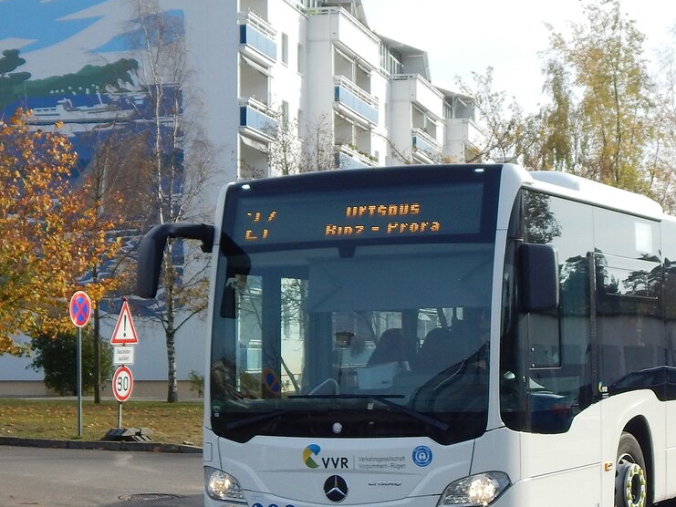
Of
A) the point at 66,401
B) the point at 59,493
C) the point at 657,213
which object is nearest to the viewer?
the point at 657,213

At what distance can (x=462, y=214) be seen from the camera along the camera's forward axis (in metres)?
9.37

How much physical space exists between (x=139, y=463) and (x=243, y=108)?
32857 mm

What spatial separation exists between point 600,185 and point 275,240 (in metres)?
3.05

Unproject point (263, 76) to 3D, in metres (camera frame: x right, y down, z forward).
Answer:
(-3.18, -7.54, 55.55)

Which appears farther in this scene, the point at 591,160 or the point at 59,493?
the point at 591,160

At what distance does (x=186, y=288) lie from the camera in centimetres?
4120

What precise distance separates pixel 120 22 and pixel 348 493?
149 feet

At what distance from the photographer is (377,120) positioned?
6754 centimetres

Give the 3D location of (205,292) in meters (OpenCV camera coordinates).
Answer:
(-4.17, 1.22, 41.25)

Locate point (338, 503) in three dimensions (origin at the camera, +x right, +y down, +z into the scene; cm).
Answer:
(1, 175, 913)

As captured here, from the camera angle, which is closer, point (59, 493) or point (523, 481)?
point (523, 481)

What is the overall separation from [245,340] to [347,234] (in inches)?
42.7

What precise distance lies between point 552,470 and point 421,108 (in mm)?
69597

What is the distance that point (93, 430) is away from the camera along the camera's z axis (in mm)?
25888

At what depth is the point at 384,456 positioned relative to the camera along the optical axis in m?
9.02

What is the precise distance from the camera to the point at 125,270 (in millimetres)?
40948

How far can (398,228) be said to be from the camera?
31.0 ft

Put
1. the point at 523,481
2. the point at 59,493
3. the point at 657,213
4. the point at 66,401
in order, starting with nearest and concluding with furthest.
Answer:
1. the point at 523,481
2. the point at 657,213
3. the point at 59,493
4. the point at 66,401

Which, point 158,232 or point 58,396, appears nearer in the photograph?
point 158,232

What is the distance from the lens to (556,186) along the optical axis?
10101 millimetres

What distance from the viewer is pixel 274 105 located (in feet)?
184

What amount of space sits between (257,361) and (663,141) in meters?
36.9
